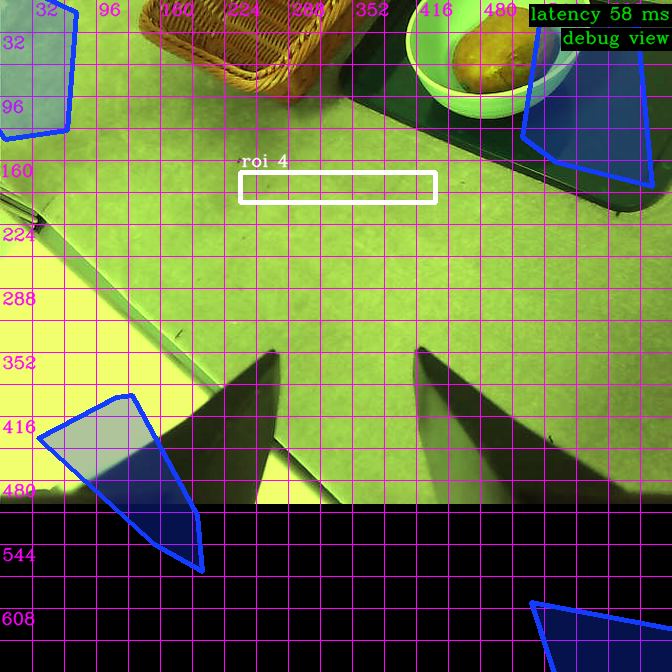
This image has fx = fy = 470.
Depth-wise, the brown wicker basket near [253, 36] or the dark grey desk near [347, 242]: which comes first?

dark grey desk

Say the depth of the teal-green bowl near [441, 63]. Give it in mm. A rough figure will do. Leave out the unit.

368

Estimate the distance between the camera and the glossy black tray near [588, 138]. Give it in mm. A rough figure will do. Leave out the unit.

332

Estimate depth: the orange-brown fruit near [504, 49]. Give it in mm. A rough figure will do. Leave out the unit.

325

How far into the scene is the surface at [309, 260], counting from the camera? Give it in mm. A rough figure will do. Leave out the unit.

365

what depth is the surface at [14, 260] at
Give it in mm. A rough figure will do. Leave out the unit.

459

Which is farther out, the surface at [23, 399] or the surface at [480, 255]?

surface at [23, 399]

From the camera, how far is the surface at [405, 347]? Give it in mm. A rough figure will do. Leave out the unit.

320

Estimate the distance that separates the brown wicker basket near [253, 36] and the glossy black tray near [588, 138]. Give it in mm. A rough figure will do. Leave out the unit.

317

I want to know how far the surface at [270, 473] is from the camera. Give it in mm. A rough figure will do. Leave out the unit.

316

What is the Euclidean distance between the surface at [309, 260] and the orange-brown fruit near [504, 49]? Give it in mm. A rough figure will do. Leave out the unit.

203

